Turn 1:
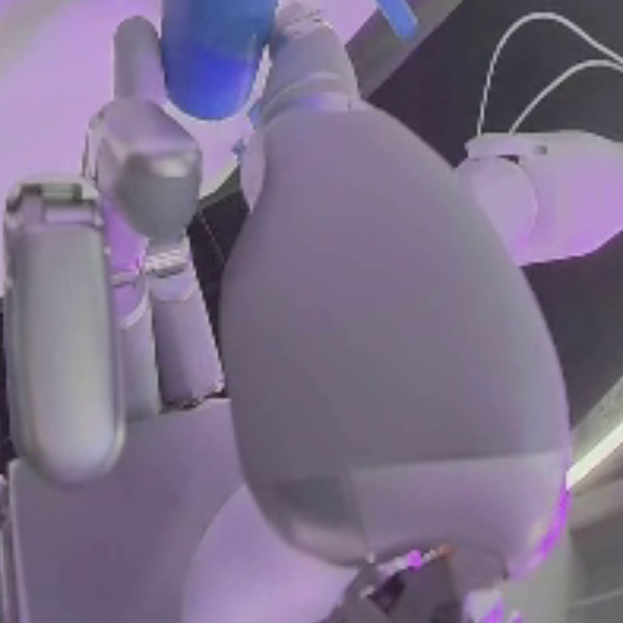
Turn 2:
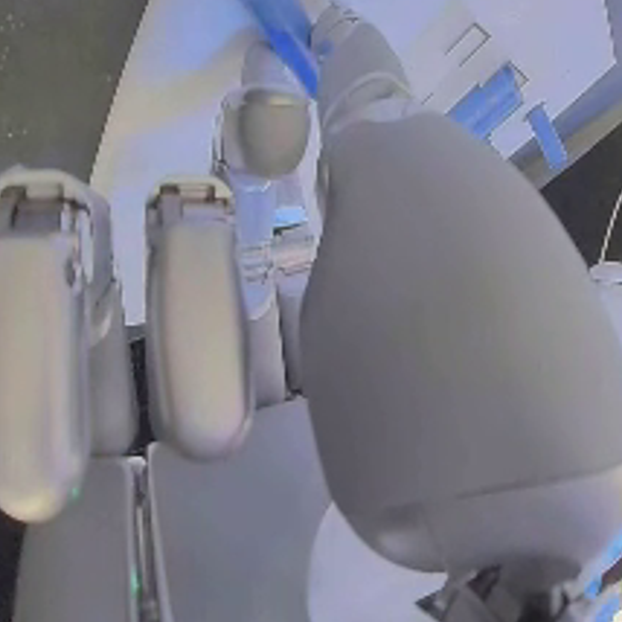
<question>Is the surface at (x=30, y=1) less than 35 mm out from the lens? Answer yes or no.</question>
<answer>No</answer>
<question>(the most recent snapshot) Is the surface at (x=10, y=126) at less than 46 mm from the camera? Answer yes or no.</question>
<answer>No</answer>
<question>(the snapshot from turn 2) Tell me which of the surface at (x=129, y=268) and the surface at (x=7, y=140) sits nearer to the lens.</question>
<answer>surface at (x=7, y=140)</answer>
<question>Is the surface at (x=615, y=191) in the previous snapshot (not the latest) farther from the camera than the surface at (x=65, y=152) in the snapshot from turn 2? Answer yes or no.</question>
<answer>Yes</answer>
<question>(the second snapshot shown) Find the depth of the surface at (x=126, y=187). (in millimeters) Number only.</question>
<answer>163</answer>
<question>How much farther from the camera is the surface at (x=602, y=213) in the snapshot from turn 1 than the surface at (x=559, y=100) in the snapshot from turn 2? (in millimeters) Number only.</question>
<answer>147</answer>
